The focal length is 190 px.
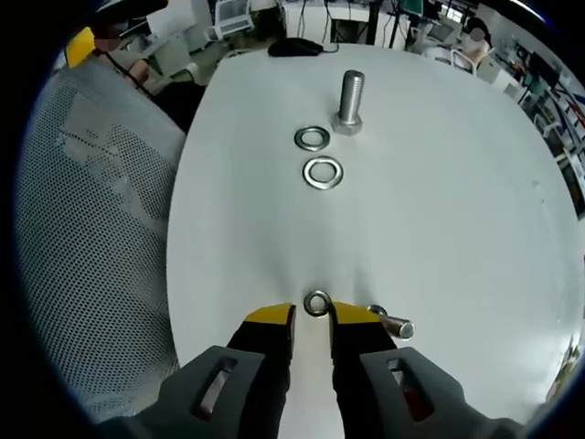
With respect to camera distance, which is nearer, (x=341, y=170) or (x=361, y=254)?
(x=361, y=254)

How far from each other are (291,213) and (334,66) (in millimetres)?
286

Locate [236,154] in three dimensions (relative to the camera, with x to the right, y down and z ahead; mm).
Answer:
(-72, -64, 181)

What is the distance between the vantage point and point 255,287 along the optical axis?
5.16 inches

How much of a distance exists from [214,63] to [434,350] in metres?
3.464

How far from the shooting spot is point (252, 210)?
0.509 ft

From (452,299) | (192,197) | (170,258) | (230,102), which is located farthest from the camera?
(230,102)

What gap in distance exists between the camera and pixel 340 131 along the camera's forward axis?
0.598 feet

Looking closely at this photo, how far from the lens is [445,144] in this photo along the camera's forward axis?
182 mm

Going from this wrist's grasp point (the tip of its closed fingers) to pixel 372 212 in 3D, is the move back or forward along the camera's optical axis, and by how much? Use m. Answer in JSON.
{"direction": "forward", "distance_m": 0.023}

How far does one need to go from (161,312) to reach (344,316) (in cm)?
18.7

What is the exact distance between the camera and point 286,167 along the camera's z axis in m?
0.170

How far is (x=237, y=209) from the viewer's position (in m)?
0.156

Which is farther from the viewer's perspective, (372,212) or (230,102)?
(230,102)

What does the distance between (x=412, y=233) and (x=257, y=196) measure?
0.443 ft

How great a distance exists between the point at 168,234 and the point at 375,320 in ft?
0.598

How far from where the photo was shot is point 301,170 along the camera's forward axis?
16.8cm

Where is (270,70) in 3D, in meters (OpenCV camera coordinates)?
(-0.062, -0.251, 0.257)

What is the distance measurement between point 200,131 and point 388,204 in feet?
0.764

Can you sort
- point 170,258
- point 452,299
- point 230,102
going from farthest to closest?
point 230,102
point 170,258
point 452,299

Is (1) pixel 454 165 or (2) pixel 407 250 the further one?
(1) pixel 454 165

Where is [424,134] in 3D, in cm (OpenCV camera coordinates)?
(14.5, -10.0, 18.7)

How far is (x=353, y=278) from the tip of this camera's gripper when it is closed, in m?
0.025

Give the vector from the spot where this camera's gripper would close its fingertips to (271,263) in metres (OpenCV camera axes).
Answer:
(-0.037, -0.020, 0.010)

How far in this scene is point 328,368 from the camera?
0.346 ft

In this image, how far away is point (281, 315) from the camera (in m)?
0.089

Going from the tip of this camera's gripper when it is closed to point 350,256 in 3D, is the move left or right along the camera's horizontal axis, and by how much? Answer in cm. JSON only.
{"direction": "right", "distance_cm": 2.2}
